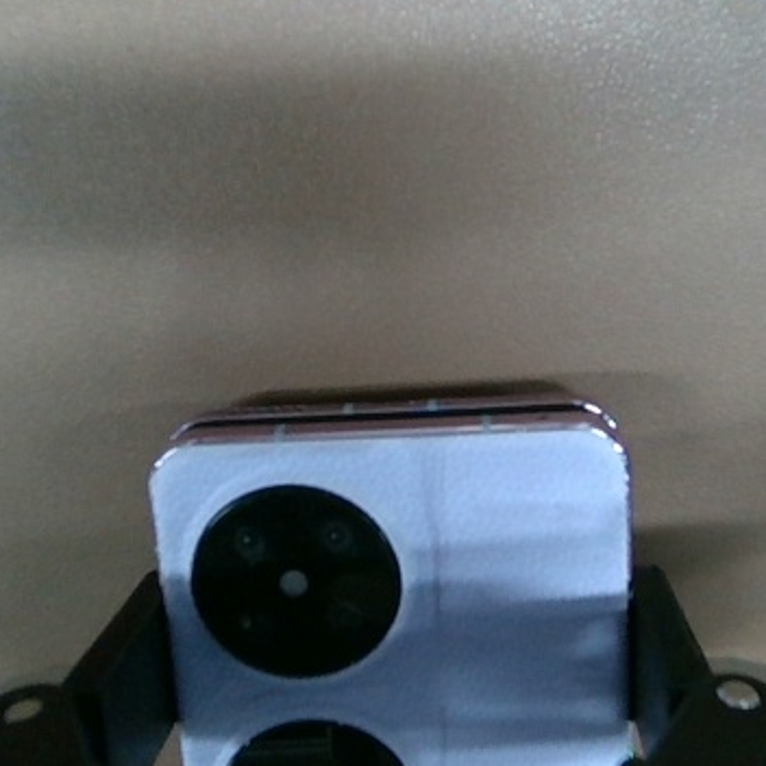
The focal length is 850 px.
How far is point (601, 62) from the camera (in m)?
0.135
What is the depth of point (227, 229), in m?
0.139
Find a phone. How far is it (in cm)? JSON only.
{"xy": [394, 601], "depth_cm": 12.9}
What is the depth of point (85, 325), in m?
0.142
